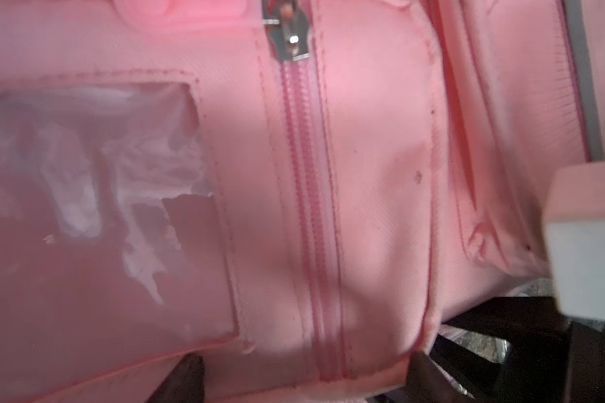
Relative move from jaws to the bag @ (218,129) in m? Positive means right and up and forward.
-0.02, +0.06, +0.02
